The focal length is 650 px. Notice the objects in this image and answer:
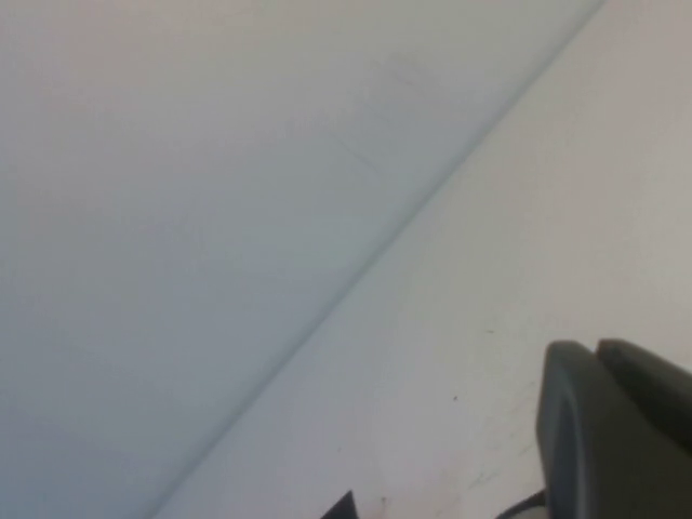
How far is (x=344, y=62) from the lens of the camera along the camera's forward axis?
0.697 metres

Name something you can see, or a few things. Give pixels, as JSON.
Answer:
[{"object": "thin dark curve", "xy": [522, 504]}]

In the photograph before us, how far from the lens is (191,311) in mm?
842

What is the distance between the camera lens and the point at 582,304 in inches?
18.13

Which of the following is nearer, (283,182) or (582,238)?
(582,238)

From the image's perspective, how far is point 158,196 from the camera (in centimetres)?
74.1

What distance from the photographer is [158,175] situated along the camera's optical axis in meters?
0.728

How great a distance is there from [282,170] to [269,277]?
0.488 ft

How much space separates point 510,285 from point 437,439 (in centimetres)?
14.4

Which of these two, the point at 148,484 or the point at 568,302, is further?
the point at 148,484

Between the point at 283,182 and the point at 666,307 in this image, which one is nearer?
the point at 666,307

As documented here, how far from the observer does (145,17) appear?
641 millimetres

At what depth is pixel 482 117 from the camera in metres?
0.760

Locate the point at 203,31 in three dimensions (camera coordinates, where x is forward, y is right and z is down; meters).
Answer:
(0.657, -0.139, -0.240)

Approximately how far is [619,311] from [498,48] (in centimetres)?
40.3

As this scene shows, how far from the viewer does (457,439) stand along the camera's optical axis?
503mm

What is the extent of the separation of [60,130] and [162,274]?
203 millimetres

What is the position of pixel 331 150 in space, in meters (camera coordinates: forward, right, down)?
(0.744, -0.014, -0.140)
